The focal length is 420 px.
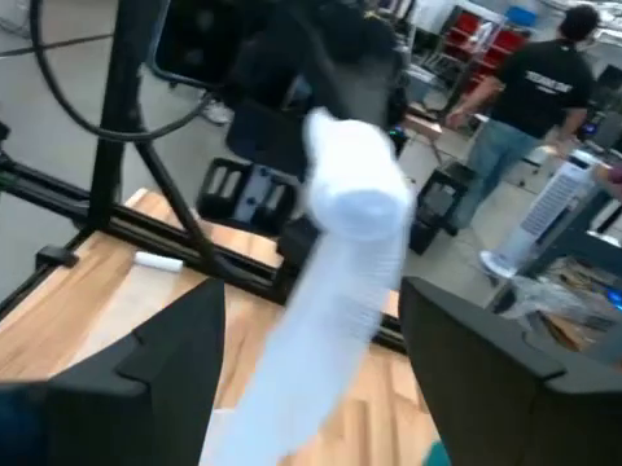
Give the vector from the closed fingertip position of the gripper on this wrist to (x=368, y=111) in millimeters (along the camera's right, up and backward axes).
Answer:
(18, 59, -35)

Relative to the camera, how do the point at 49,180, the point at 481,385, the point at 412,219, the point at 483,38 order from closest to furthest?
the point at 481,385 < the point at 49,180 < the point at 412,219 < the point at 483,38

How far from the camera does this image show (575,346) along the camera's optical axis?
1.580 meters

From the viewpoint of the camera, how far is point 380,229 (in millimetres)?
108

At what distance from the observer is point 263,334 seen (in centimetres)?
68.9

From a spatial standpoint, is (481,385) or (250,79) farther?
(250,79)

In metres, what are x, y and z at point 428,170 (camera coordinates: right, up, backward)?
(1.002, 0.544, -3.717)

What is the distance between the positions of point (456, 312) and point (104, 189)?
27.90 inches

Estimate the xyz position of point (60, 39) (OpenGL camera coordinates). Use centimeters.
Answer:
(-198.2, 153.3, -312.5)

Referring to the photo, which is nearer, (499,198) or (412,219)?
(412,219)

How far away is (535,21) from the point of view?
457.0 cm

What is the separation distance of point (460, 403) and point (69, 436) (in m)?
0.069

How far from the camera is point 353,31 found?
0.584 feet

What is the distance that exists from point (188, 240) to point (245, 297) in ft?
0.501

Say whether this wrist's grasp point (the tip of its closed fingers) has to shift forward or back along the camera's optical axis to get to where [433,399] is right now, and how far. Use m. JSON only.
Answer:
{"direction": "back", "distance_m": 0.018}

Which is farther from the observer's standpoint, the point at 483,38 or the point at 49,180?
the point at 483,38

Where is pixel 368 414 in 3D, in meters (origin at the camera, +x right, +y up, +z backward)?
(0.086, -0.277, -0.647)

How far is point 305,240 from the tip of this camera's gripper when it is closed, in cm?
56.4

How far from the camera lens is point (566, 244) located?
6.062ft

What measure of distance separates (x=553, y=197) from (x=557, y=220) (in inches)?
7.54

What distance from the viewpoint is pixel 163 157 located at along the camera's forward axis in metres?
2.418

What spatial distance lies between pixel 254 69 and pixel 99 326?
0.516 meters

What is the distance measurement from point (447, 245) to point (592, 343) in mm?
1461

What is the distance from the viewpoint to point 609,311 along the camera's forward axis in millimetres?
1805

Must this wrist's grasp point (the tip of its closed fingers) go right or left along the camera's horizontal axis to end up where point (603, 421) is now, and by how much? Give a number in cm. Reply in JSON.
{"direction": "right", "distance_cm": 3.3}

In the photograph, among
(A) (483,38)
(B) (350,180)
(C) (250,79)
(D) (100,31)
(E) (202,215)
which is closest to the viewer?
(B) (350,180)

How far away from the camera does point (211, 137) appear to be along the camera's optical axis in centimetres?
286.0
